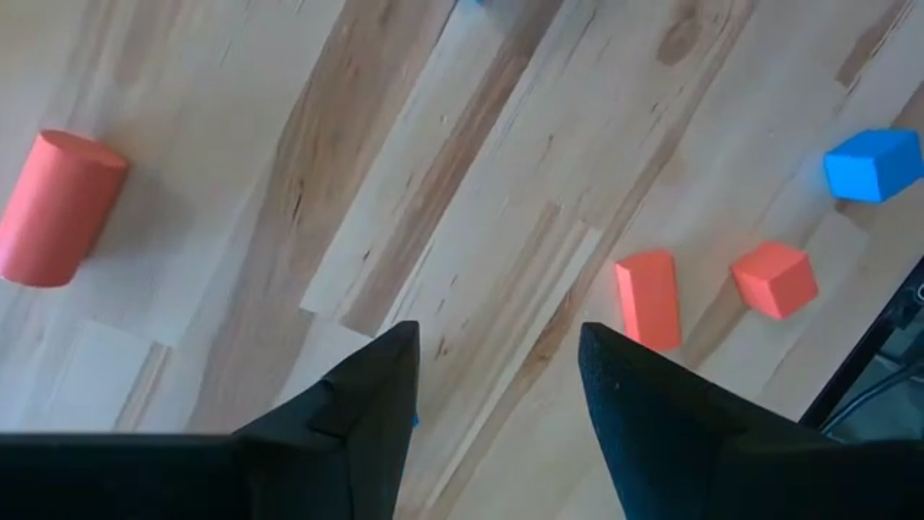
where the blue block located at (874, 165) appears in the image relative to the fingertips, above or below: Above.
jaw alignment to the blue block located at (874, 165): 21.3 centimeters to the right, 2.0 centimeters up.
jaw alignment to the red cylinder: 16.6 centimeters to the left, 2.5 centimeters up.
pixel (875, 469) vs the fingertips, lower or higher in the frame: Lower.
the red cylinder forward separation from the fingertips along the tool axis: 8.7 centimeters.
